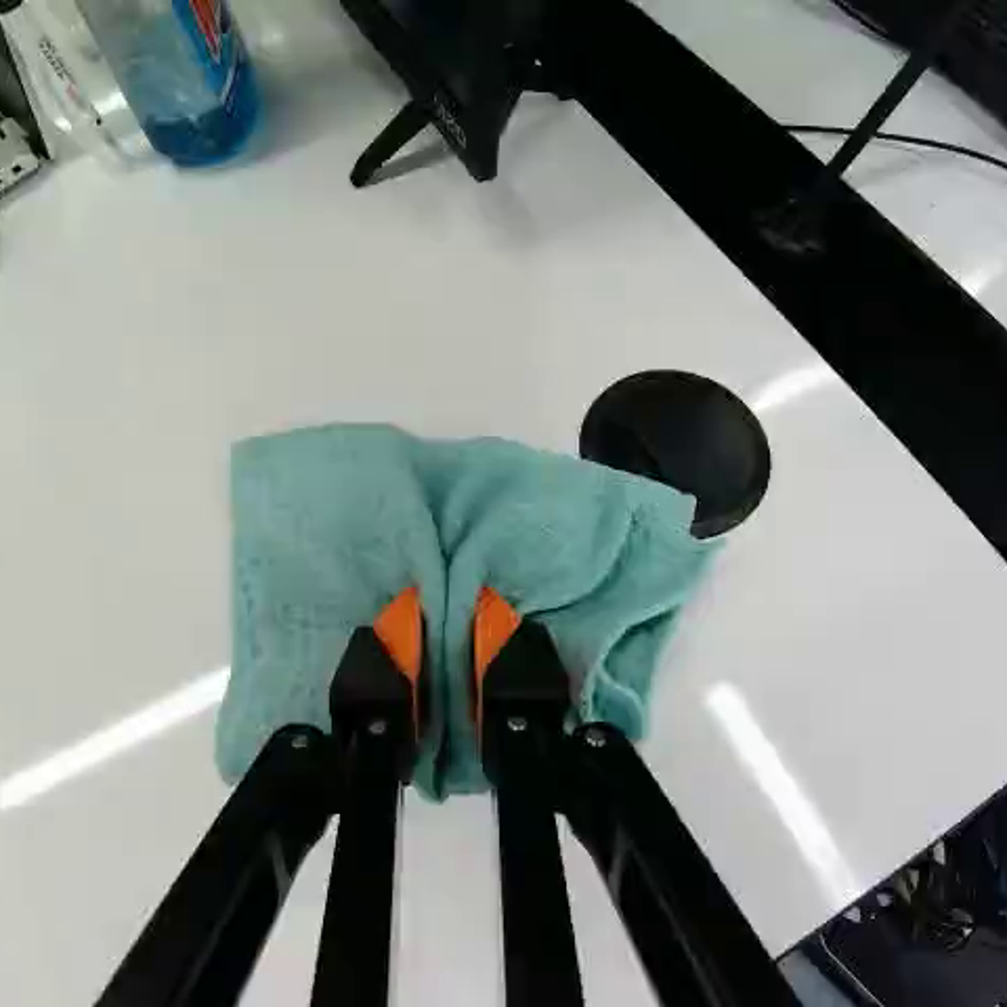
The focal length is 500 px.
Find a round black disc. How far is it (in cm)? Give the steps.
Pixel: (678, 445)
Edges: (606, 390), (762, 496)
Apparent size = sqrt((762 - 606)**2 + (496 - 390)**2) = 189 px
Actual size ~ 8.8 cm
Depth = focal length * actual size / apparent size = 500 * 8.8 / 189 = 23.3 cm
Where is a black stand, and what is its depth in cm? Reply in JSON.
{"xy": [458, 74], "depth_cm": 21.7}
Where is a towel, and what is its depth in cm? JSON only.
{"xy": [313, 552], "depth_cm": 20.4}
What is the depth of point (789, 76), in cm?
30.7
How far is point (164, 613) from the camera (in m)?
0.225
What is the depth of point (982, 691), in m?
0.200
